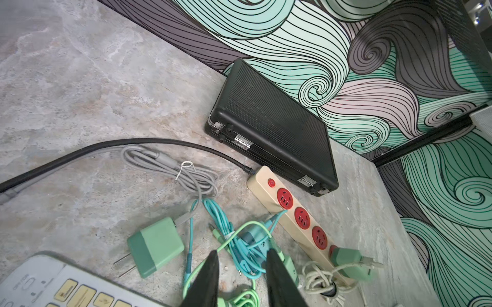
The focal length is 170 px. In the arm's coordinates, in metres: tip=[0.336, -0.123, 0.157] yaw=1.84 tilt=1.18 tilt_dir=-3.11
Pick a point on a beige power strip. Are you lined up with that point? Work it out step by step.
Beige power strip: at (293, 210)
Where the gripper would land if lowered vertically: (177, 275)
Gap right in the picture ≈ 0.175 m
Gap up in the picture ≈ 0.097 m
Picture right, in the arm's axes = (cos(yaw), sin(yaw)) = (cos(1.84), sin(1.84)) = (-0.266, 0.964)
Picture up, in the arm's axes = (-sin(yaw), cos(yaw)) = (-0.964, -0.266)
Move = gap right × picture right + gap up × picture up = 0.175 × (-0.266, 0.964) + 0.097 × (-0.964, -0.266) = (-0.140, 0.143) m
Goal = tip + move = (0.336, -0.123) + (-0.140, 0.143) = (0.196, 0.020) m
Length of the move = √((-0.140)² + 0.143²) = 0.200 m
Lined up (within 0.02 m)? 0.200 ≥ 0.02, so no
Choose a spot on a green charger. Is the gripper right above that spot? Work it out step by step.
Green charger: at (349, 259)
Where the gripper would land if lowered vertically: (177, 275)
Gap right in the picture ≈ 0.242 m
Gap up in the picture ≈ 0.024 m
Picture right, in the arm's axes = (cos(yaw), sin(yaw)) = (cos(1.84), sin(1.84)) = (-0.266, 0.964)
Picture up, in the arm's axes = (-sin(yaw), cos(yaw)) = (-0.964, -0.266)
Move = gap right × picture right + gap up × picture up = 0.242 × (-0.266, 0.964) + 0.024 × (-0.964, -0.266) = (-0.088, 0.227) m
Goal = tip + move = (0.336, -0.123) + (-0.088, 0.227) = (0.248, 0.104) m
Length of the move = √((-0.088)² + 0.227²) = 0.243 m
Lined up (within 0.02 m)? 0.243 ≥ 0.02, so no
